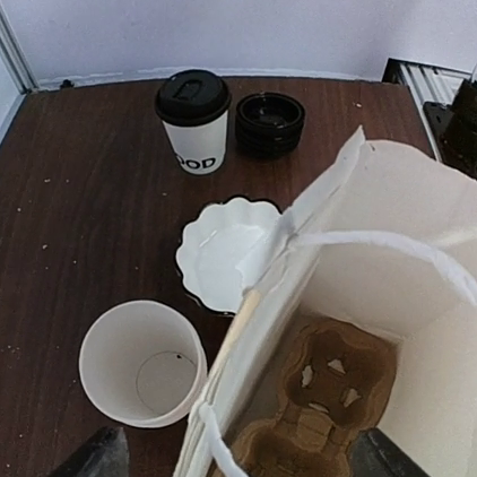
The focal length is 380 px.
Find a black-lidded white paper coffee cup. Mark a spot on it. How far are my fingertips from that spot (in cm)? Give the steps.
Where the fingertips would meet: pixel (240, 451), depth ≈ 9.3 cm
Black-lidded white paper coffee cup: pixel (194, 97), depth ≈ 39.1 cm
Ahead = object depth − fingertip depth = 39.1 − 9.3 = 29.8 cm
Right of the fingertips ≈ -4.7 cm
Down from the fingertips ≈ -22.3 cm
Total distance = √(ahead² + right² + down²) = √(29.8² + (-4.7)² + (-22.3)²) = 37.5 cm
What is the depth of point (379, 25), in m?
0.544
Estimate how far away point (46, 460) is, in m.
0.334
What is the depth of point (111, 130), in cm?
54.2
